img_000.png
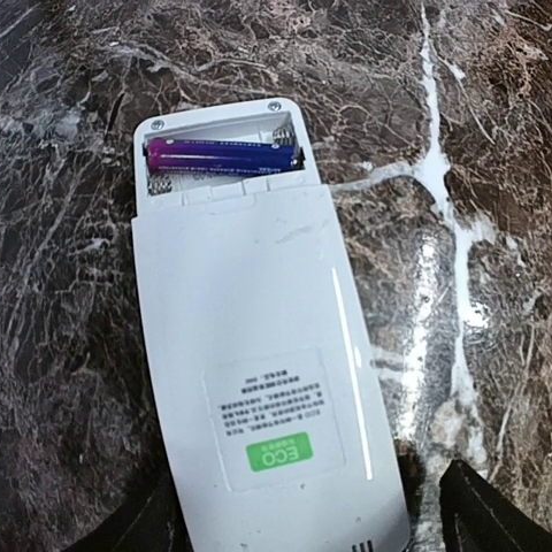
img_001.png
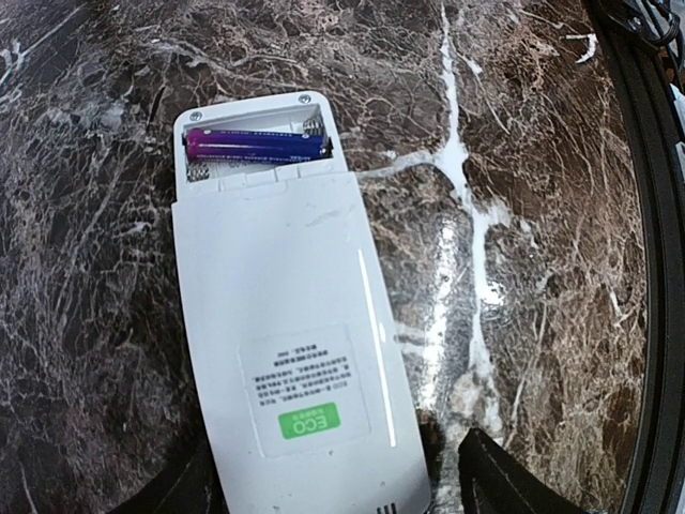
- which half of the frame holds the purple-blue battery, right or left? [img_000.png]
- left
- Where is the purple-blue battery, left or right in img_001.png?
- left
